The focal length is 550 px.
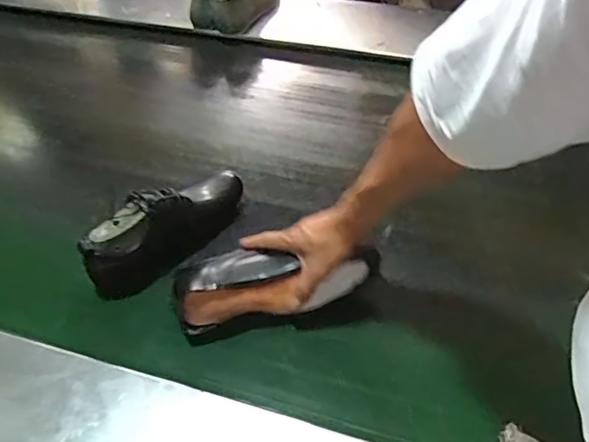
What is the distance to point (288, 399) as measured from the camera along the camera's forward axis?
0.637 meters

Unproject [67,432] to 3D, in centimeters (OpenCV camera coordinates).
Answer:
(-24.5, 22.9, 60.7)

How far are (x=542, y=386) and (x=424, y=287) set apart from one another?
196 mm

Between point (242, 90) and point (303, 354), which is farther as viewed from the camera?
point (242, 90)

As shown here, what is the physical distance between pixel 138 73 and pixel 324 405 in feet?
3.019

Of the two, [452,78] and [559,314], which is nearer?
[452,78]

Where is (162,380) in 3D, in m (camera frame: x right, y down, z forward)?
(-0.152, 0.184, 0.644)

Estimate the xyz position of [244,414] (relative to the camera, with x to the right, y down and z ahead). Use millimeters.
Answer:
(-55, 215, 617)

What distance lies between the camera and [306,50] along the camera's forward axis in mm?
1195

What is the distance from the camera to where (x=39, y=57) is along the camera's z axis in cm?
125.1

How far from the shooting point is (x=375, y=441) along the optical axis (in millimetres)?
583

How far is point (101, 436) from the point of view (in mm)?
603

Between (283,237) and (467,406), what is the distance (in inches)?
11.74

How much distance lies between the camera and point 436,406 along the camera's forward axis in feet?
2.060

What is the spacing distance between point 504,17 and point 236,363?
50.2 centimetres

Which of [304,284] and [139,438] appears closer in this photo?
[139,438]

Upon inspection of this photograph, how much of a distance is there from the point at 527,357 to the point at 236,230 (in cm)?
44.3

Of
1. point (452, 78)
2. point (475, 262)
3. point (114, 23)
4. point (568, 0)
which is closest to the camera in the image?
point (568, 0)

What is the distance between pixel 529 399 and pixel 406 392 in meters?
0.140

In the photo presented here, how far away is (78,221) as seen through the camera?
0.889 m

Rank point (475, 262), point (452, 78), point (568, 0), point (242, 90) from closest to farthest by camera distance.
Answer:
point (568, 0) < point (452, 78) < point (475, 262) < point (242, 90)

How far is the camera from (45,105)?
4.034ft

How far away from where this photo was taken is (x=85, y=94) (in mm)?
1247
